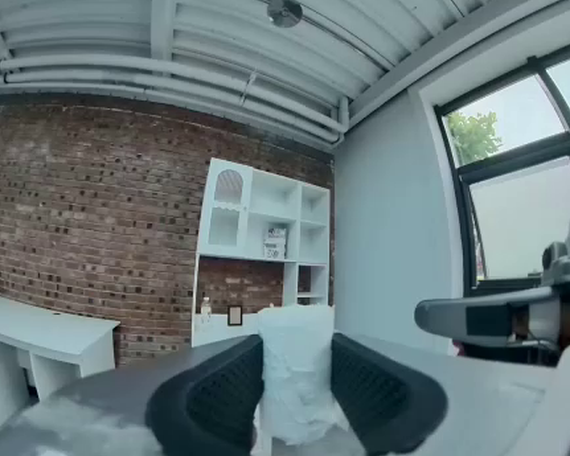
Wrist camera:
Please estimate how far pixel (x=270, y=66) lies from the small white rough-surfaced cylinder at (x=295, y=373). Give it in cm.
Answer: About 216.4 cm
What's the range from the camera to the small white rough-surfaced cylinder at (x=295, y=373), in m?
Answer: About 0.097 m
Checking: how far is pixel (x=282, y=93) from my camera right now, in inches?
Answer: About 71.7 in
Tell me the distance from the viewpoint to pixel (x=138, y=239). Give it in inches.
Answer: About 50.9 in
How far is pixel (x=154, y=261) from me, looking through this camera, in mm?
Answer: About 1319 mm
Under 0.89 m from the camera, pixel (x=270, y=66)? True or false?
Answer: False
